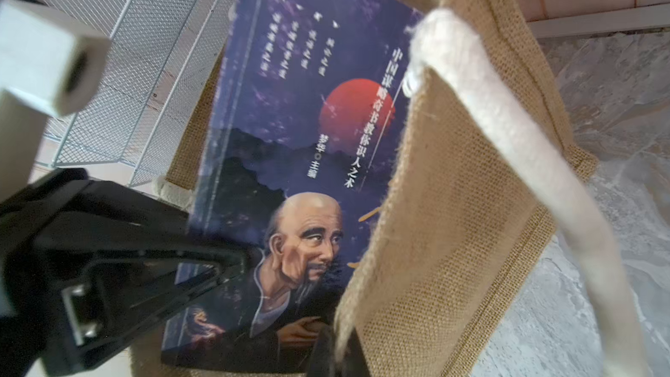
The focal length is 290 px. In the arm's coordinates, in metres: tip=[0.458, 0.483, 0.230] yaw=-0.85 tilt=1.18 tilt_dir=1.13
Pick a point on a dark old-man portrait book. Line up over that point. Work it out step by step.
Dark old-man portrait book: pixel (301, 158)
Where the gripper would land: (526, 358)
Offset right in the image ~ -0.014 m
Offset up in the image ~ 0.069 m
Image right, in the arm's axes = (cos(yaw), sin(yaw)) = (cos(-0.85), sin(-0.85)) = (0.660, -0.751)
Image up, in the arm's axes = (-sin(yaw), cos(yaw)) = (0.751, 0.660)
Move = offset right * image right + offset up * image up = -0.014 * (0.660, -0.751) + 0.069 * (0.751, 0.660) = (0.043, 0.056) m
New position = tip + move = (0.458, 0.483) + (0.043, 0.056) = (0.501, 0.539) m
Length of the move = sqrt(0.043**2 + 0.056**2) = 0.071 m
Lined up already (within 0.02 m)? 0.071 >= 0.02, so no
